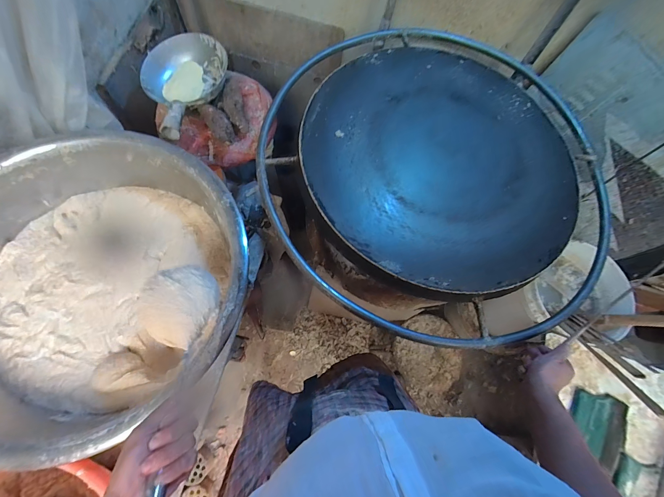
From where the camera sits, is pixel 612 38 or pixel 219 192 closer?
pixel 219 192

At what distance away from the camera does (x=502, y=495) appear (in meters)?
0.217

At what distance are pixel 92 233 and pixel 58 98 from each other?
28.8 cm

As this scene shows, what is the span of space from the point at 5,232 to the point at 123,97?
0.453 metres

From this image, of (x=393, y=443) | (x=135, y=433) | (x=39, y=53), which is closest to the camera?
(x=393, y=443)

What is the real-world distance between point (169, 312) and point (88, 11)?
2.628 feet

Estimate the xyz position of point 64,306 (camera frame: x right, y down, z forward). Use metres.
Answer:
(-0.563, 0.122, 0.615)

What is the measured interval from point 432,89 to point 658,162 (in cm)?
66.5

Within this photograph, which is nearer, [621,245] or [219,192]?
[219,192]

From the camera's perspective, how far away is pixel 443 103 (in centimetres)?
69.1

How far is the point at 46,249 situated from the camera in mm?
641

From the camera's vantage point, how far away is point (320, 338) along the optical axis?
132.4 cm

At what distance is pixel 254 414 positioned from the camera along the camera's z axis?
578 millimetres

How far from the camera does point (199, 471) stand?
106.4cm

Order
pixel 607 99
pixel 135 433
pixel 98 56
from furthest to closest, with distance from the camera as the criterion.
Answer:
1. pixel 607 99
2. pixel 98 56
3. pixel 135 433

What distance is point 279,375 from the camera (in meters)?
1.262

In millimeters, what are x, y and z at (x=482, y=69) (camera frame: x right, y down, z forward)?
(400, -475, 777)

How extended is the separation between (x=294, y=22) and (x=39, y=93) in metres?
0.747

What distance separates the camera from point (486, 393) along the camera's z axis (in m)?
1.355

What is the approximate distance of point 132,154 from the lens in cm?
65.4

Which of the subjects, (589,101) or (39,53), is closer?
(39,53)

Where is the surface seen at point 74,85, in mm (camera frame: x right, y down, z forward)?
(-546, -345, 619)

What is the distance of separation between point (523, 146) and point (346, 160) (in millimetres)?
433
